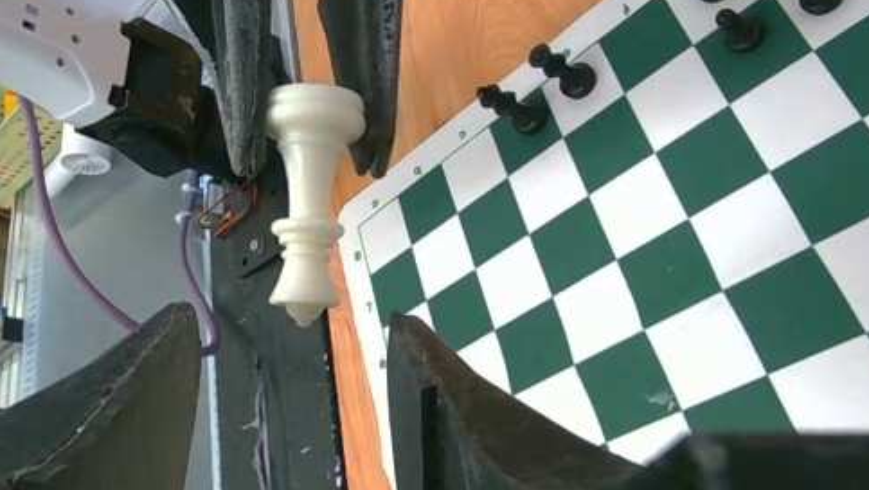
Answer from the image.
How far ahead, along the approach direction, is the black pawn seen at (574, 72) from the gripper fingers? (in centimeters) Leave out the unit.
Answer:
22.9
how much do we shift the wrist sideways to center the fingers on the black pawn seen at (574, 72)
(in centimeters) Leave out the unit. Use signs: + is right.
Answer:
13.3
